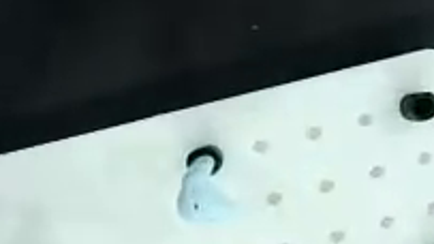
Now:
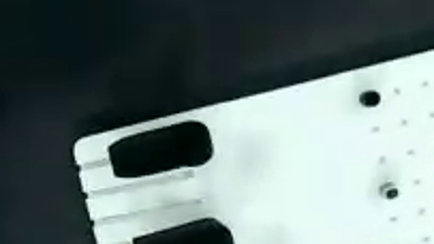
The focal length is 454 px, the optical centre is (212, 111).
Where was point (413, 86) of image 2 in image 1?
[298, 134]
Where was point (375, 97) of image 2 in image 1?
[214, 158]
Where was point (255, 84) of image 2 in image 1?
[40, 129]
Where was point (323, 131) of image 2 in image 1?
[134, 210]
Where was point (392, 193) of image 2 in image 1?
out of view
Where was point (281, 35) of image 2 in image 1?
[79, 51]
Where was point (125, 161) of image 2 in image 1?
out of view
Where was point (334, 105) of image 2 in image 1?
[151, 168]
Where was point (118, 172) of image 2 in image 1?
out of view
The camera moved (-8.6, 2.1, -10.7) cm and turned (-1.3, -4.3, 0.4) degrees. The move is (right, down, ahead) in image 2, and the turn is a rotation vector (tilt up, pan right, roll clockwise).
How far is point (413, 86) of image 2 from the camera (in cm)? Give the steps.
Same point in image 1: (298, 134)
Lens distortion: too large to triangulate
Estimated depth ≈ 26.7 cm
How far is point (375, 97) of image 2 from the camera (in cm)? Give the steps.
Same point in image 1: (214, 158)
Lens distortion: too large to triangulate
Estimated depth ≈ 26.2 cm
